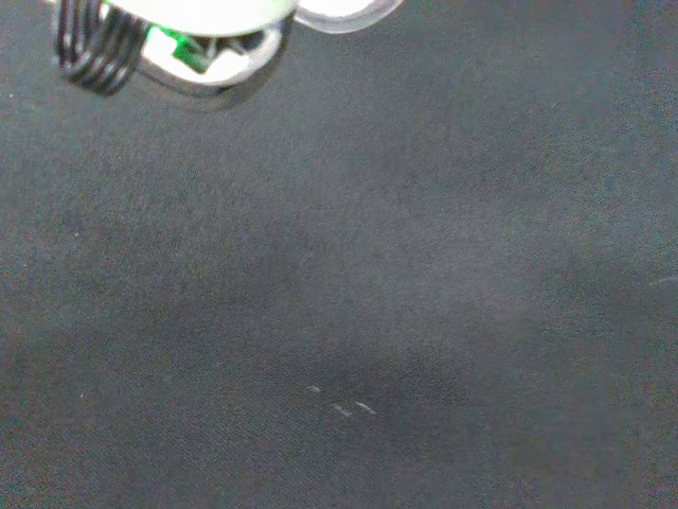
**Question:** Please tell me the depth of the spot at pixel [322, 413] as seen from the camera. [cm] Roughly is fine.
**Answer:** 18 centimeters

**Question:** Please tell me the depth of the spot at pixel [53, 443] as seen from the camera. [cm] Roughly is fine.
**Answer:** 17 centimeters

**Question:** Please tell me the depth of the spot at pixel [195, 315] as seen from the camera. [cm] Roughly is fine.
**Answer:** 19 centimeters

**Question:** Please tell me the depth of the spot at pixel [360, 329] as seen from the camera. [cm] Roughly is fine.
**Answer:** 19 centimeters

